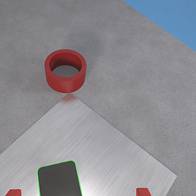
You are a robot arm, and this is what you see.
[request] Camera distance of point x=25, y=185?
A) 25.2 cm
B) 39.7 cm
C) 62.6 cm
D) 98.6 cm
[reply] B
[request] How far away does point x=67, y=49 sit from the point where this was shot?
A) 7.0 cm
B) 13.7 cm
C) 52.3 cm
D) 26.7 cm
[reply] C
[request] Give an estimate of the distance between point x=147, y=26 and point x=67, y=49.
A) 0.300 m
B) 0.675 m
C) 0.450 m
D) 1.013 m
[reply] A
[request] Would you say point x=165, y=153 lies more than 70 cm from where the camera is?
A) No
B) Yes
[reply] A
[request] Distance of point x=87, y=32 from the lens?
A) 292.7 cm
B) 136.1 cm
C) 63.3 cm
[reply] C
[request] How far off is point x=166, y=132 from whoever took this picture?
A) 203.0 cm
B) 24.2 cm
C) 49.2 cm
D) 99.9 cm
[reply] C
